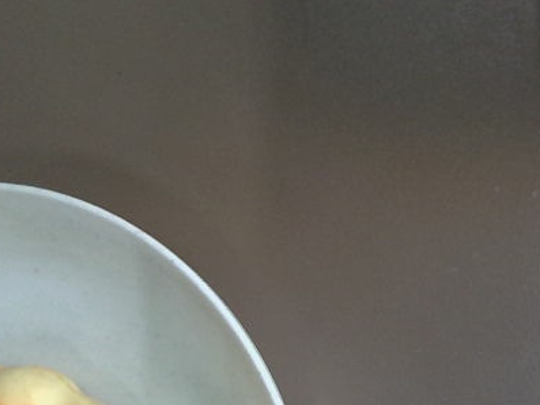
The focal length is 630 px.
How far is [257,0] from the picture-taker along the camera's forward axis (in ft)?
0.666

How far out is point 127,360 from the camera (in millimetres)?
202

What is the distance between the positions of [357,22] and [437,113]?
0.125 ft

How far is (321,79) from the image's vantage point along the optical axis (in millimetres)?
196

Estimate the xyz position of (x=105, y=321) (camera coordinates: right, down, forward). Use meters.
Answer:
(-0.052, 0.038, 0.204)

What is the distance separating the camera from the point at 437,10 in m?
0.188

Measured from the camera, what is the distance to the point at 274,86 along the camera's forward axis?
7.87 inches

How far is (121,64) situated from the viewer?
0.214m

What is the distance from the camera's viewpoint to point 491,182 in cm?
18.1

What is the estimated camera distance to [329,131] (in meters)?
0.194

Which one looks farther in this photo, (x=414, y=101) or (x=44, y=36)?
(x=44, y=36)

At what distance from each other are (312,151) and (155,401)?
0.092 m

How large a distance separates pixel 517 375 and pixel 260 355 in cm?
7.7

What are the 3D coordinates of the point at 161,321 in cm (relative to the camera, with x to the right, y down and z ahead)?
(-3.3, 3.7, 19.6)

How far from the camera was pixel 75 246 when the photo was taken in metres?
0.202

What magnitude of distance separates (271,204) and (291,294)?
0.094 ft

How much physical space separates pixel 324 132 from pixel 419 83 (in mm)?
33

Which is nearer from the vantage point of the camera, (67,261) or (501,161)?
(501,161)

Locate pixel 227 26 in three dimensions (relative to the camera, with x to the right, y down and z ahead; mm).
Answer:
(-13, -56, 205)

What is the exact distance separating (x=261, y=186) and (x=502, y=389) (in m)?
0.094

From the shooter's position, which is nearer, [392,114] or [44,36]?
[392,114]
